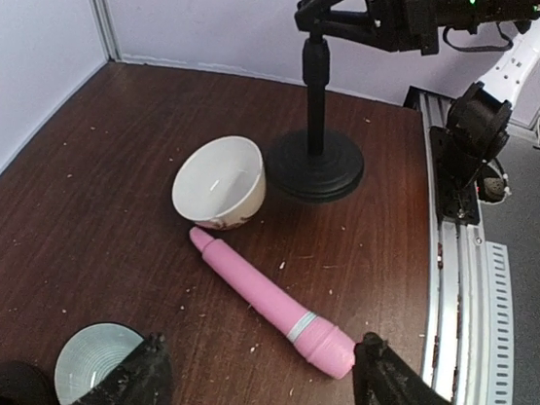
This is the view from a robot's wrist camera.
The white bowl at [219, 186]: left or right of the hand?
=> Left
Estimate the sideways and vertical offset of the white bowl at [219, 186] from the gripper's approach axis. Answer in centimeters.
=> Left 5.4 cm, down 8.7 cm
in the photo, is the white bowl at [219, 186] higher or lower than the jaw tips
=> Higher
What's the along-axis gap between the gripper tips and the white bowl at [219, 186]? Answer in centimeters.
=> 30.5 cm
